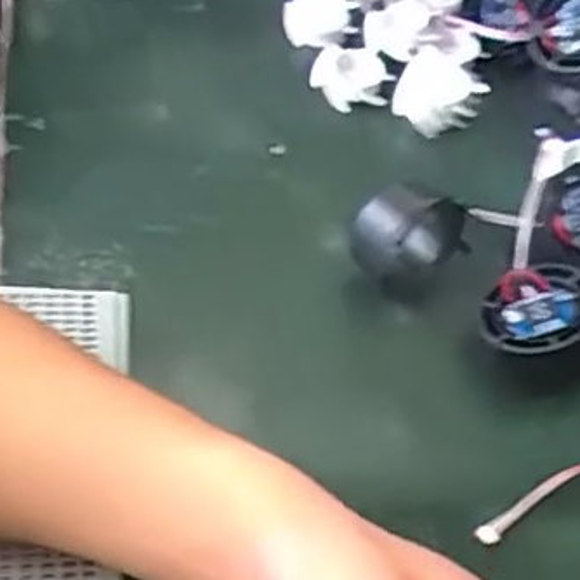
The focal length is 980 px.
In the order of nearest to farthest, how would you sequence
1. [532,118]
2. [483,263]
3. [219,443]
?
[219,443] → [483,263] → [532,118]

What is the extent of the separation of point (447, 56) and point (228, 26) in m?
0.13

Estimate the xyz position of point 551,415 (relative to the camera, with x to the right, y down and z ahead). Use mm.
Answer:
(115, 56, 427)

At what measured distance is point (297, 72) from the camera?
1.780 feet

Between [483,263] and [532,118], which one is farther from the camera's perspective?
[532,118]

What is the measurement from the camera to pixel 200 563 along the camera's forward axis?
29.2 centimetres

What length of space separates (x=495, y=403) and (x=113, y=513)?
0.20 meters

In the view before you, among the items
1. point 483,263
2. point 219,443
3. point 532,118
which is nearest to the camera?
point 219,443

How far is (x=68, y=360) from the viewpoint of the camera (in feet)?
1.11

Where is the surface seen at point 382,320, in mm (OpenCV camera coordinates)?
(44, 15, 462)

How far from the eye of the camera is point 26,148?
1.639ft

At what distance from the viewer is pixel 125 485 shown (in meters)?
0.30

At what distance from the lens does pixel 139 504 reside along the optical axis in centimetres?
30.1

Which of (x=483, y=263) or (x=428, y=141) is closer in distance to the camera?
(x=483, y=263)

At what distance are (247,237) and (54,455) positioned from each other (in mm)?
191

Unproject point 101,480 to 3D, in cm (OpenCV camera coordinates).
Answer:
(-6.1, 6.1, 30.9)

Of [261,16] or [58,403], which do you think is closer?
[58,403]

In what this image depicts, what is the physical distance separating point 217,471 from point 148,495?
0.02 meters

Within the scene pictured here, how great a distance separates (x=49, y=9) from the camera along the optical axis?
1.832ft

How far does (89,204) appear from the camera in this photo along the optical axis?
498 millimetres

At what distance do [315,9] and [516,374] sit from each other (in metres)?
0.24

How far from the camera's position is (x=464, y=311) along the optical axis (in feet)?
1.51

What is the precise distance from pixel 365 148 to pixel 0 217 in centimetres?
18.8
